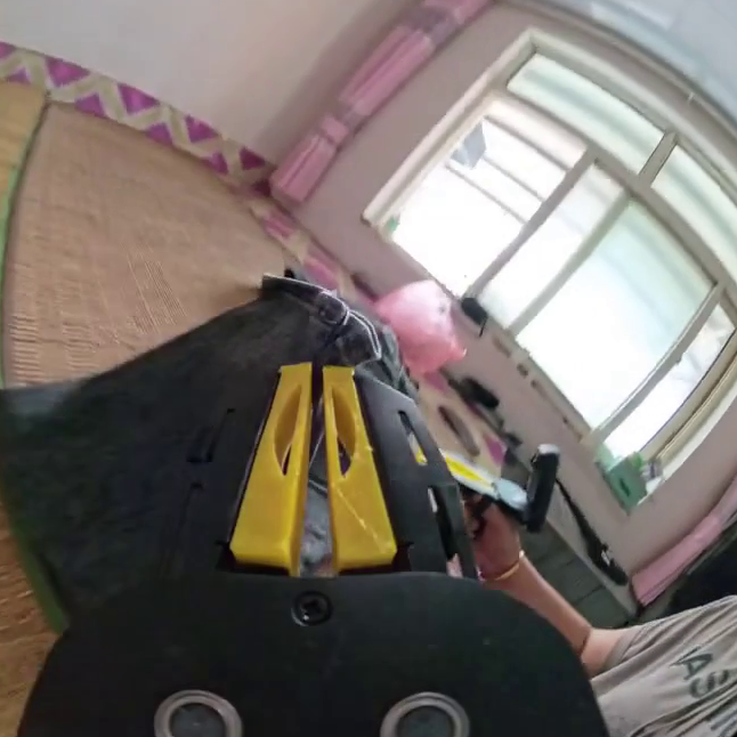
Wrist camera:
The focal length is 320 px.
The segment joining the surface at (426, 346) and the surface at (435, 97) has a length of 1.73m.
Of the surface at (185, 330) and the surface at (435, 97), the more distant from the viewpoint is the surface at (435, 97).
As the crow flies, the surface at (515, 289) to the surface at (185, 330) is 1.80m.
From where the picture was taken, the surface at (100, 277) is about 0.37m away.
The camera is separated from the surface at (350, 172) by 1.93m.
Of the surface at (589, 462) and the surface at (426, 346), the one sitting further away is the surface at (589, 462).
The camera's distance to the surface at (515, 289) comes out to 1.76m.
